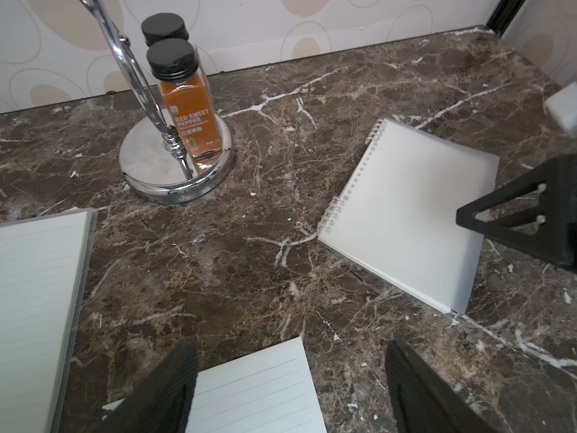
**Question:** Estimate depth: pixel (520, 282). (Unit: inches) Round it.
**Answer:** Maybe 10 inches.

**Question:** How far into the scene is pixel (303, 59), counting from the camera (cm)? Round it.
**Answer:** Its depth is about 44 centimeters.

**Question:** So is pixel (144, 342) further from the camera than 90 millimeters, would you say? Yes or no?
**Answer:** yes

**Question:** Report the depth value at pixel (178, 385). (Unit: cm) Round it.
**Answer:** Around 8 centimeters.

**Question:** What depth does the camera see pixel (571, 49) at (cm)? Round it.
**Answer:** Roughly 43 centimeters from the viewpoint.

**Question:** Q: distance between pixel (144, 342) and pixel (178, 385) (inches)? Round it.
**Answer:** I get 7 inches.

